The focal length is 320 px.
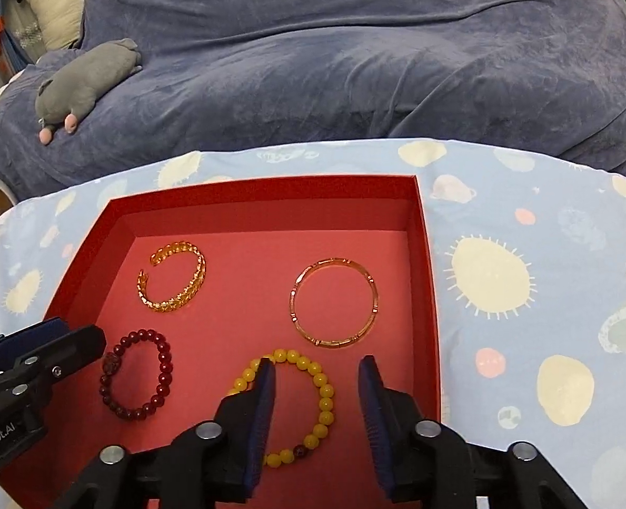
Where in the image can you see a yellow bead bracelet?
[314,408]

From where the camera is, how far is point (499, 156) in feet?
0.913

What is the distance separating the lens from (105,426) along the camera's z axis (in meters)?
0.160

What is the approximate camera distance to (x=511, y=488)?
5.1 centimetres

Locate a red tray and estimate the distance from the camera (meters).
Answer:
(425, 250), 0.158 meters

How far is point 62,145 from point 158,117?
0.379 meters

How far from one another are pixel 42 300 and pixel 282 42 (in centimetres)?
80.4

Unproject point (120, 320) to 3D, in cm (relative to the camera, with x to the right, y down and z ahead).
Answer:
(-14.6, 4.7, 21.3)

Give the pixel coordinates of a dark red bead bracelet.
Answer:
[136, 375]

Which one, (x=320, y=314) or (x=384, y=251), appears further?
(x=384, y=251)

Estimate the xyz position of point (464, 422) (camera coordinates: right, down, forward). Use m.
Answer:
(0.079, 0.085, 0.140)

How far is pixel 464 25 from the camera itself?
2.413 feet

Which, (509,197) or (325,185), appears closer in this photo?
(325,185)

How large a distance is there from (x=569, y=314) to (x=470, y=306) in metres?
0.077

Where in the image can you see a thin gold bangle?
(334,301)

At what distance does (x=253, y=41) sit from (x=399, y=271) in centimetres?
94.8

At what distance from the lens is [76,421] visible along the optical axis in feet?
0.532

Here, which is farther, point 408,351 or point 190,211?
point 190,211

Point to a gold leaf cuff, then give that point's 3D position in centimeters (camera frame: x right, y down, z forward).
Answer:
[175, 279], at (-10.3, 1.7, 22.9)

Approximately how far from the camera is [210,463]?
2.52 inches

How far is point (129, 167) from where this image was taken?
77.8 centimetres

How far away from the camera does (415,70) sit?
0.598 meters
